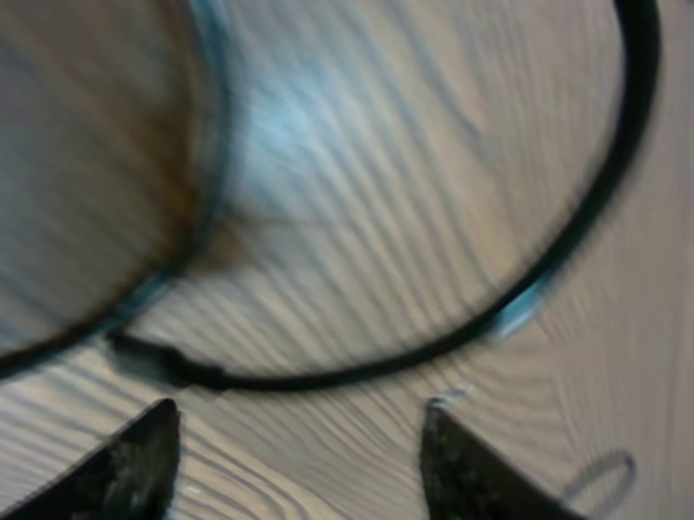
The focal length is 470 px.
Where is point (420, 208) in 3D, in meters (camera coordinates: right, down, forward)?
(0.022, -0.016, 0.146)

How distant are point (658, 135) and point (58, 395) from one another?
0.719 feet

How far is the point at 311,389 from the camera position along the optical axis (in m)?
0.165

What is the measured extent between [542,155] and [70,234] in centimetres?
14.2

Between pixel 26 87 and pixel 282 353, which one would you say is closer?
pixel 26 87

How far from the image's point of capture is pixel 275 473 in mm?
180

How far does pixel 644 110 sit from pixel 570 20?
5.6 centimetres

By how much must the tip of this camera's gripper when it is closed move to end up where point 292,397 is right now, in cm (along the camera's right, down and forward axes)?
(-1.0, 1.4, 6.8)

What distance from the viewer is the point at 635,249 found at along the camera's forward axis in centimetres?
21.9

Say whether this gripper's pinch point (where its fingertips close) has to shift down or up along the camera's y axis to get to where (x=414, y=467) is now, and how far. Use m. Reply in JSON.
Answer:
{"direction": "down", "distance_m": 0.066}

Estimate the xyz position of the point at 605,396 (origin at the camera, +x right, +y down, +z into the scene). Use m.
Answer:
(0.154, 0.082, 0.293)

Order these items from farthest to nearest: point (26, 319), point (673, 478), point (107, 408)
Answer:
point (673, 478)
point (107, 408)
point (26, 319)

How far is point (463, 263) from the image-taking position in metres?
0.169

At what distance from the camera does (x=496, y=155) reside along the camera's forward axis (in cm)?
15.0

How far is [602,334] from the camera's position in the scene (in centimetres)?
24.9

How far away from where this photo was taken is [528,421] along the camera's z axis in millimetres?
263

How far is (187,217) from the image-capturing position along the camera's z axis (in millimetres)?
111

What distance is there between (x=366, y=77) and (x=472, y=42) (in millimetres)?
32

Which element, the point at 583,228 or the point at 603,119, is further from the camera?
the point at 583,228

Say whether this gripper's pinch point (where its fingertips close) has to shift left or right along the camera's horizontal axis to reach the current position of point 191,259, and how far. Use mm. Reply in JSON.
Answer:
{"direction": "left", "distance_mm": 31}

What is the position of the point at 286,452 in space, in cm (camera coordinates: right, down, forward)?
(-2.3, 7.4, 17.7)

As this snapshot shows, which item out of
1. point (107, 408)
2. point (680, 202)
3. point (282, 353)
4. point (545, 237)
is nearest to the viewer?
point (107, 408)

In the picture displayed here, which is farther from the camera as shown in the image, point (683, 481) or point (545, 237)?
point (683, 481)

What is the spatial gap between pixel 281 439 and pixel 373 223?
0.089 metres

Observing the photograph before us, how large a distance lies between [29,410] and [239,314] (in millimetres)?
61

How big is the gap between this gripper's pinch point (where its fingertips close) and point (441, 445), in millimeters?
28

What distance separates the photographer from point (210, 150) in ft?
0.348
